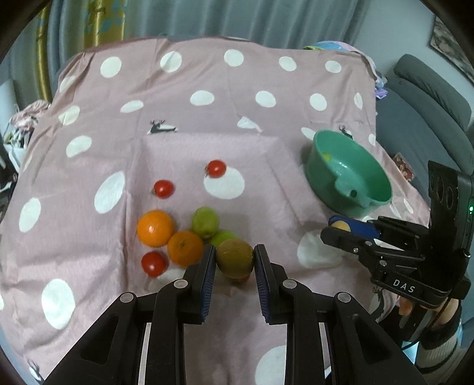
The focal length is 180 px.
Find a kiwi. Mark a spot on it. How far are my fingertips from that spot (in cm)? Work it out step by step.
Where the fingertips would meet: pixel (235, 249), depth ≈ 13.1 cm
Kiwi: pixel (235, 258), depth ≈ 10.3 cm
Ahead = object depth − fingertip depth = 10.3 − 13.1 = -2.8 cm
Right of the fingertips ≈ 0.0 cm
Down from the fingertips ≈ -0.2 cm
Distance = √(ahead² + right² + down²) = √((-2.8)² + 0.0² + (-0.2)²) = 2.8 cm
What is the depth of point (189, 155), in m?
0.311
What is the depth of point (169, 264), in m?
0.203
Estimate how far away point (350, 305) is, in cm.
5.6
